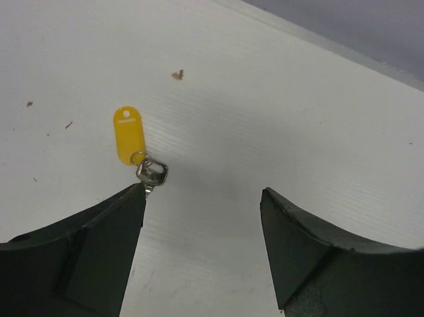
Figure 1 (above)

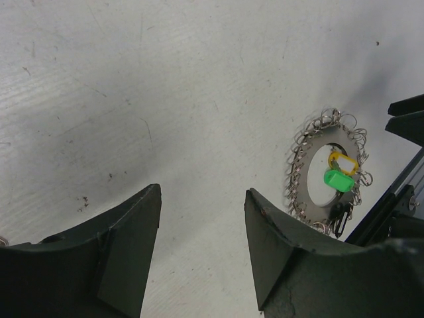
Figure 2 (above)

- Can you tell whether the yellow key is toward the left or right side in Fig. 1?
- left
